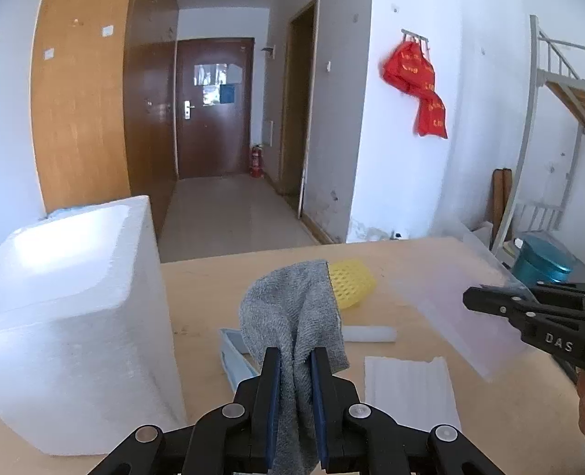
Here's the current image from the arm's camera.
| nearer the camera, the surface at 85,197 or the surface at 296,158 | the surface at 85,197 |
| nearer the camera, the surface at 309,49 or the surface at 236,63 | the surface at 309,49 |
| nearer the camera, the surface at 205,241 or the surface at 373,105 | the surface at 373,105 |
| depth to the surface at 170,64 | 9 feet |
